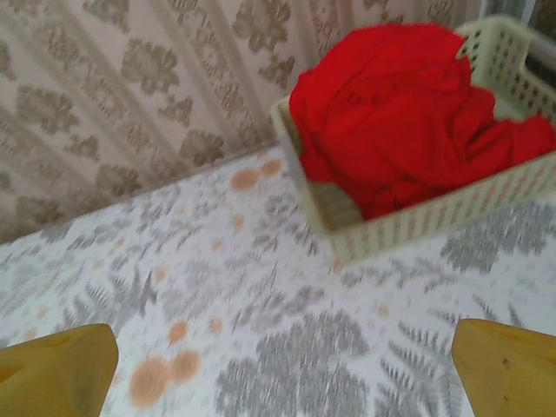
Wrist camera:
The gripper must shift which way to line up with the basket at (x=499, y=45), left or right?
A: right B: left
A
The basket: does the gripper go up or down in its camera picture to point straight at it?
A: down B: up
B
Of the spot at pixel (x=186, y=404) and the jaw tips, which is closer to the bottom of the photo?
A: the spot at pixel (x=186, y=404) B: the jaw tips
A
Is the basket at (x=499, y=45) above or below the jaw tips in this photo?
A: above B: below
A
